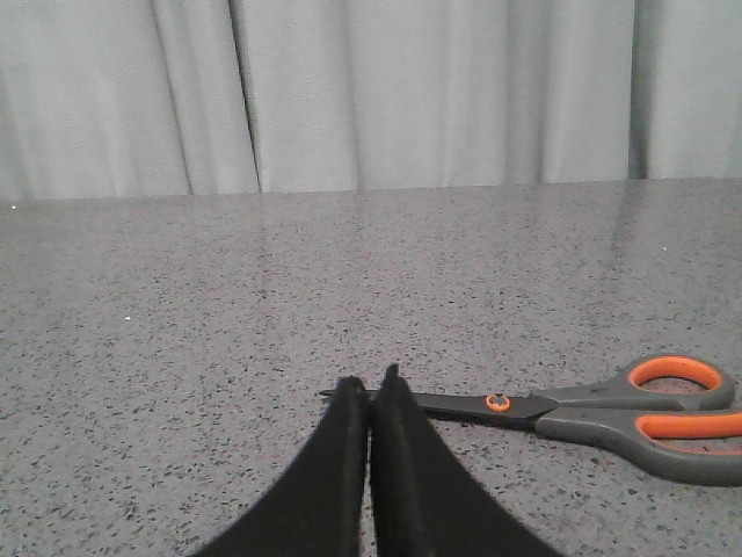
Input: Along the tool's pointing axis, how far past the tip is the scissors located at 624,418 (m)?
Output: 0.100
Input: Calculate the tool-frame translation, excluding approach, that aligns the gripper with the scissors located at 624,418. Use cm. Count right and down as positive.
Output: +10.6, +7.4
